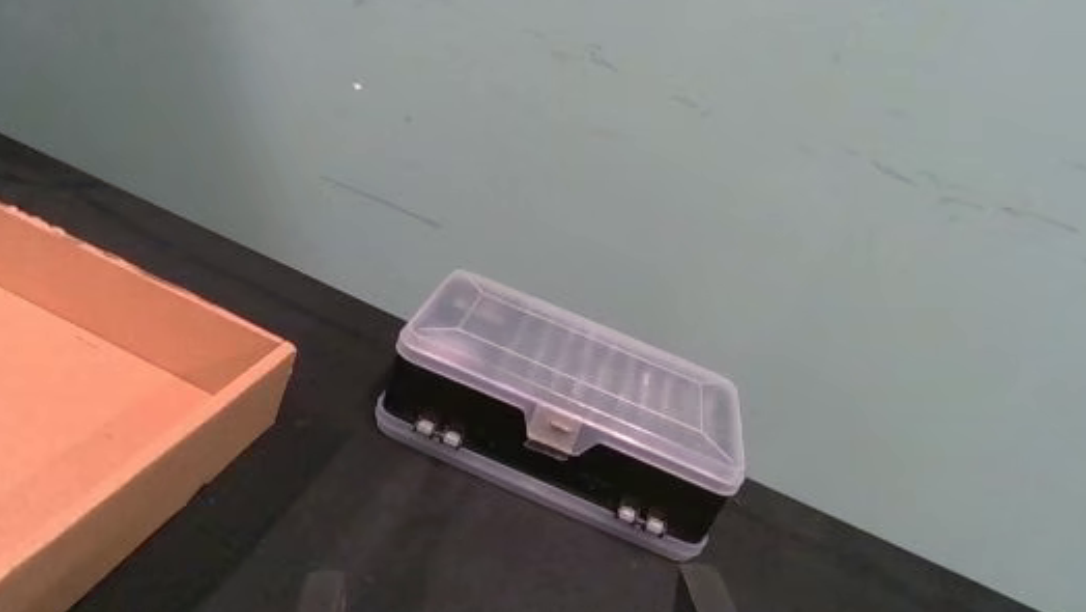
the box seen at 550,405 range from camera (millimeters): 336
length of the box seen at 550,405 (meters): 0.15
